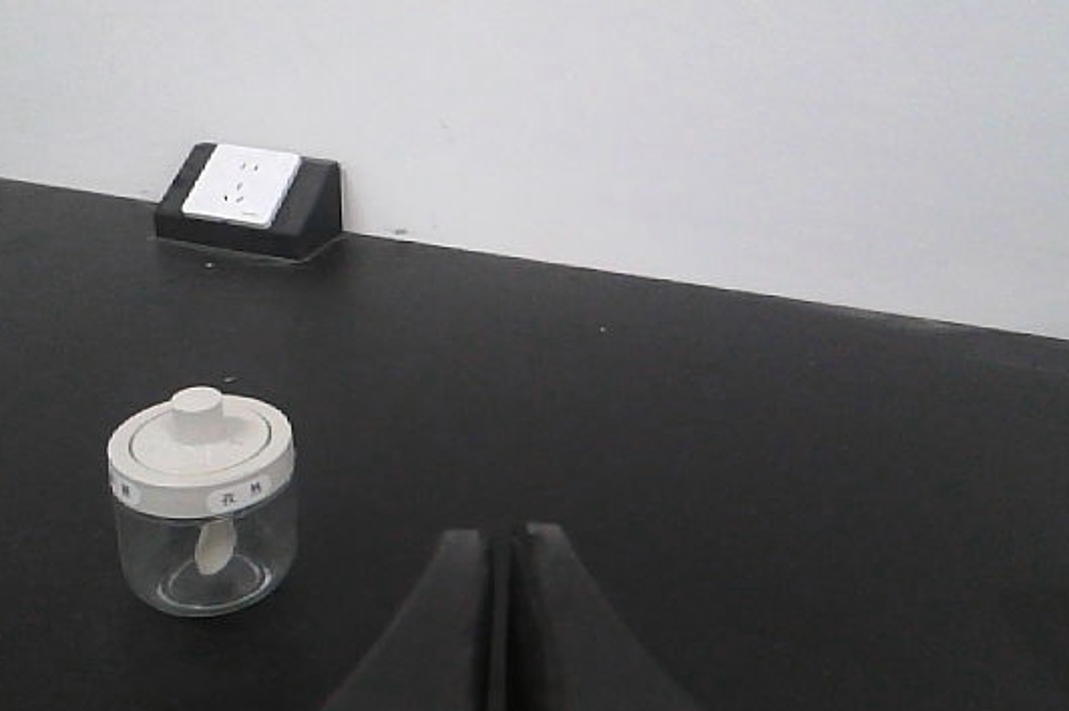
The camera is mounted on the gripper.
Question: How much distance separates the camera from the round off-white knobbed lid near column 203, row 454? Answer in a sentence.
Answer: Measured from the camera, the round off-white knobbed lid near column 203, row 454 is 42.8 centimetres away.

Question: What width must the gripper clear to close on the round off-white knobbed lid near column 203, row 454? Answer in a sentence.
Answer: The round off-white knobbed lid near column 203, row 454 is approximately 7.9 centimetres in width.

